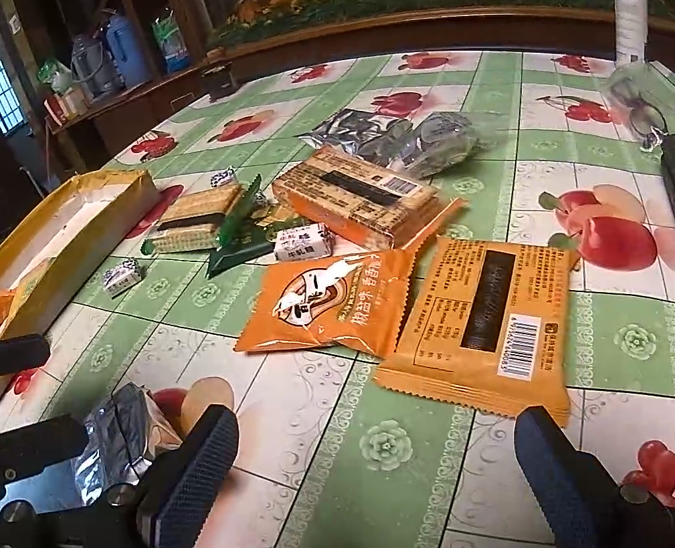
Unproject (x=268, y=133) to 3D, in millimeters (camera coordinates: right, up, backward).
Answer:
(-81, 162, -453)

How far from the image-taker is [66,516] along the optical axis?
6.3 centimetres

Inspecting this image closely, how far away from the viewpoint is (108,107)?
147.3 cm

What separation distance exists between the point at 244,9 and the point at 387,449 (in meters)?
1.59

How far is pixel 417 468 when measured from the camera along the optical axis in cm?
14.5

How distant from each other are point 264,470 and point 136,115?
1723 mm

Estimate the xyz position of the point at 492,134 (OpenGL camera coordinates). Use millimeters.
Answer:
(133, 124, -327)

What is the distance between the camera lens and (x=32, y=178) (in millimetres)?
2994

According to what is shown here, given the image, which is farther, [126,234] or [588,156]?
[126,234]

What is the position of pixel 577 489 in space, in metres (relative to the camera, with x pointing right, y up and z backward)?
(0.049, -0.044, -0.065)

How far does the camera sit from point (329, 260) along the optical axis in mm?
228

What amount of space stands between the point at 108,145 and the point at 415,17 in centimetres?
142.0

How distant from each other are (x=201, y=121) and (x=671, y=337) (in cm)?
64.3

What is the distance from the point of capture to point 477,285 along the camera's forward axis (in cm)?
18.1

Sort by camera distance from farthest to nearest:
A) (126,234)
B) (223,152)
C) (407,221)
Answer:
(223,152)
(126,234)
(407,221)

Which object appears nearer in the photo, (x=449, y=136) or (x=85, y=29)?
(x=449, y=136)

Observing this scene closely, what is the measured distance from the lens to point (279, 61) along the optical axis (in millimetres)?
1313

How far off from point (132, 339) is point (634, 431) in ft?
0.94

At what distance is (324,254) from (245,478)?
13.8cm

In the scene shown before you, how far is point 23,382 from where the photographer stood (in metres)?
0.25

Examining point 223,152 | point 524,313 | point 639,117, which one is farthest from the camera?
point 223,152

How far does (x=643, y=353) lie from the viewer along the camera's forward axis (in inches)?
5.78

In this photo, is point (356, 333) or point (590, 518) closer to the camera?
point (590, 518)
